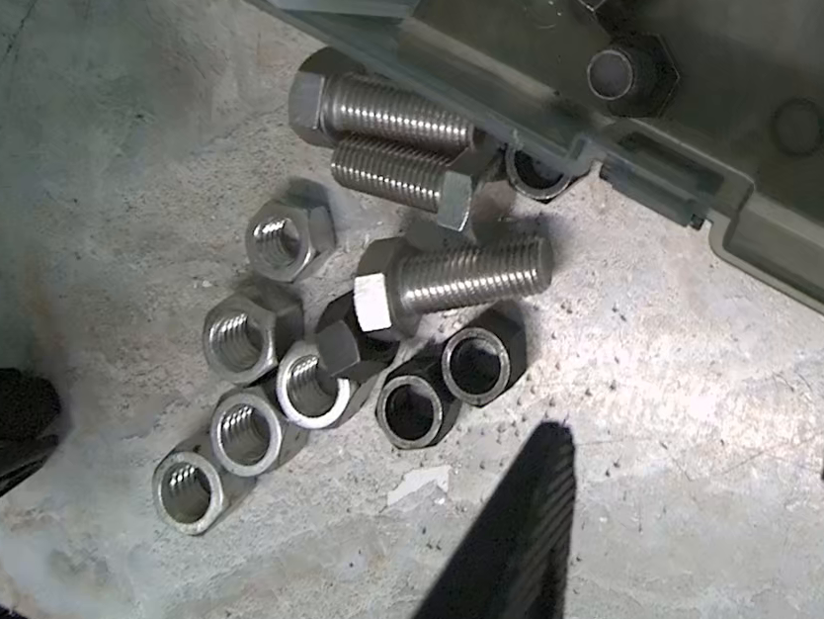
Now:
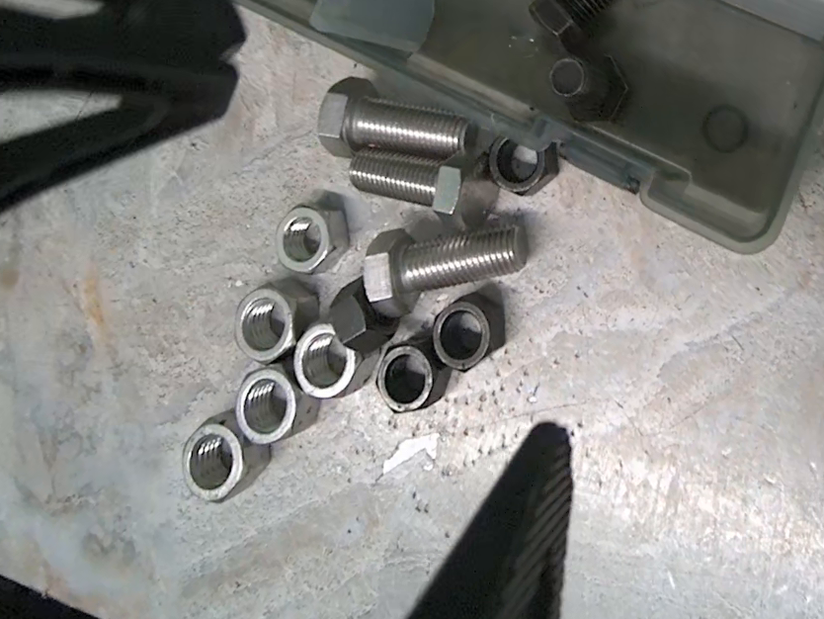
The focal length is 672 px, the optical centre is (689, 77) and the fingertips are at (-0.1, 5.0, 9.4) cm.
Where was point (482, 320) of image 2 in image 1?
[499, 347]
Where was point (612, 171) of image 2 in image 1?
[669, 208]
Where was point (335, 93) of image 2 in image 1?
[309, 71]
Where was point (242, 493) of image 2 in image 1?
[226, 521]
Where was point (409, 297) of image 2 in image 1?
[411, 320]
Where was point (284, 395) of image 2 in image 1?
[266, 421]
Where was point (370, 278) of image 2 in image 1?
[361, 300]
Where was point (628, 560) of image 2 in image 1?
[672, 612]
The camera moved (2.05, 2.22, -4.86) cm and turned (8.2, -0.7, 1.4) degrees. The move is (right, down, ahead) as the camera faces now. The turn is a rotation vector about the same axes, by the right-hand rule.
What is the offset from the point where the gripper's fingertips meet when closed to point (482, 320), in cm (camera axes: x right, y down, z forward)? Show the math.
Match in image 1: (499, 347)
Lens distortion: small
Without the rotation = (499, 347) rotated by (-8.2, 0.7, -1.4) degrees = (503, 470)
Parallax in y = 470 − 320 = 150 px
Pixels from centre = 470 − 77 = 393 px
Depth = (focal length × move down − pixels from centre × move ahead) ÷ parallax = (672 × 2.22 − 393 × (-4.86)) ÷ 150 = (1491.84 − (-1909.98)) ÷ 150 = 3401.82 ÷ 150 = 22.7 cm
Right of the camera ≈ -7.0 cm
Down from the camera ≈ 7.7 cm
From the fingertips = (right, down, depth) − fingertips = (-7.0, 7.7, 22.7) − (-0.1, 5.0, 9.4) = (-6.9, 2.7, 13.3) cm
If I closed now, would that point be between the fingertips? no
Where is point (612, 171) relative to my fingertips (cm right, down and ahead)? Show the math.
Match in image 1: (669, 208)
Lens distortion: small
Without the rotation = (669, 208) rotated by (-8.2, 0.7, -1.4) degrees = (681, 312)
Parallax in y = 312 − 171 = 141 px
Pixels from centre = 312 − 77 = 235 px
Depth = (focal length × move down − pixels from centre × move ahead) ÷ parallax = (672 × 2.22 − 235 × (-4.86)) ÷ 141 = (1491.84 − (-1142.1)) ÷ 141 = 2633.94 ÷ 141 = 18.7 cm
Right of the camera ≈ -2.1 cm
Down from the camera ≈ 2.4 cm
From the fingertips = (right, down, depth) − fingertips = (-2.1, 2.4, 18.7) − (-0.1, 5.0, 9.4) = (-2.0, -2.6, 9.3) cm
If I closed now, would that point be between the fingertips? no
